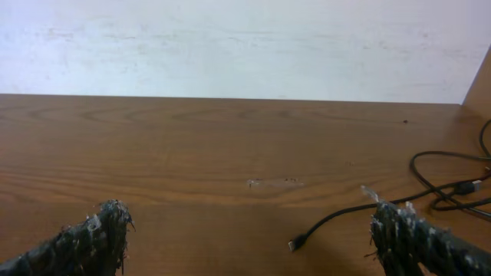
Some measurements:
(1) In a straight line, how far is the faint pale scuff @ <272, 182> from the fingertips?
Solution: 10.7 inches
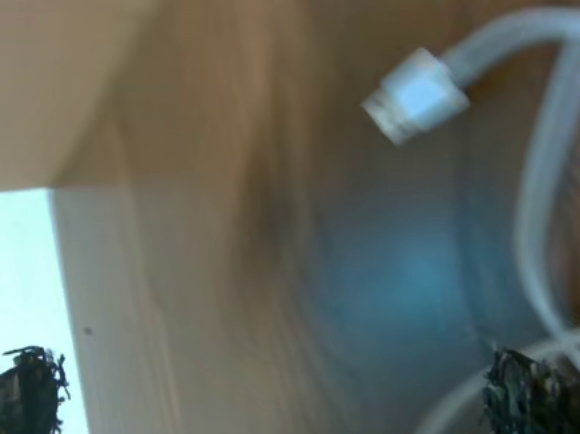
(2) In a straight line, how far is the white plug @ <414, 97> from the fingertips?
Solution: 3.6 inches
